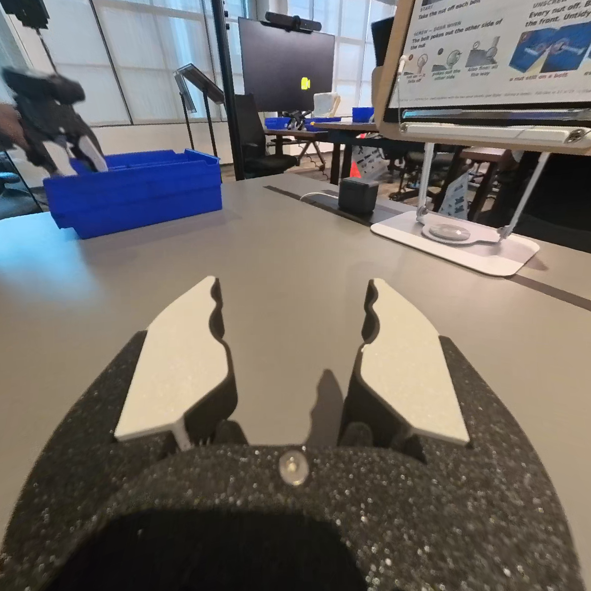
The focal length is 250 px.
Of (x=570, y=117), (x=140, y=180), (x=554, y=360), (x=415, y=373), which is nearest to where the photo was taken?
(x=415, y=373)

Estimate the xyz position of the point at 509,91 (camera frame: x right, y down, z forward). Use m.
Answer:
(0.245, -0.233, 0.283)

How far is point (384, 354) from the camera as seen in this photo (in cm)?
8.0

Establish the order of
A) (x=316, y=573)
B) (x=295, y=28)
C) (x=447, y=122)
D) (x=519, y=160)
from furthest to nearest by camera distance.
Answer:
(x=295, y=28), (x=519, y=160), (x=447, y=122), (x=316, y=573)

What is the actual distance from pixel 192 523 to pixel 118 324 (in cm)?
28.0

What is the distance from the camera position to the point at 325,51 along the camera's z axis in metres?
3.925

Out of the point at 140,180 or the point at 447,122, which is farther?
the point at 140,180

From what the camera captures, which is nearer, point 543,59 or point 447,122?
point 543,59

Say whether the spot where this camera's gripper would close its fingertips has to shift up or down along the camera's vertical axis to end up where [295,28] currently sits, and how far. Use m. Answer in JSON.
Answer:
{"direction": "up", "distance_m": 3.754}

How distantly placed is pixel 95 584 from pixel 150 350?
53 mm

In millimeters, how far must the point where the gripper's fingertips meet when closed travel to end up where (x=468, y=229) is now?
444

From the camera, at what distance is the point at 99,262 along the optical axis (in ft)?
1.221

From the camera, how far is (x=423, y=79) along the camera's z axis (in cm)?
34.3

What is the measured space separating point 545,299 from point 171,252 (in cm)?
50.5

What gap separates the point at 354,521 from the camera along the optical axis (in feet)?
0.139

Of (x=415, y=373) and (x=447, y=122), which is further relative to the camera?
(x=447, y=122)

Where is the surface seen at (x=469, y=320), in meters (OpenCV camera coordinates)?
(0.183, 0.027, 0.261)

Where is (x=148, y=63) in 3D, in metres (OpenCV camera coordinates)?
(-2.253, -3.568, 3.809)

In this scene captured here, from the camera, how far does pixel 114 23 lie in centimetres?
343.9

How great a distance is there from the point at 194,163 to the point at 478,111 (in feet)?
1.478

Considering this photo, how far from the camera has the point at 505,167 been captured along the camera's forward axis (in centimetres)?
102.0

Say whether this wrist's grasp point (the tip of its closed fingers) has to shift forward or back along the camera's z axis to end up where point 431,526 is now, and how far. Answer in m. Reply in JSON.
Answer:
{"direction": "back", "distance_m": 0.101}

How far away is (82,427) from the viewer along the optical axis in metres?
0.059

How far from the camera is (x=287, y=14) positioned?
165.18 inches

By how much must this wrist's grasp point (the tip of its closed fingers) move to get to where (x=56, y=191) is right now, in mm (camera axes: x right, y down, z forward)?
(-363, -148, 234)

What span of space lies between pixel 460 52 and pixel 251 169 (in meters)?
2.454

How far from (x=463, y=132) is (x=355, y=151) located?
266.8 cm
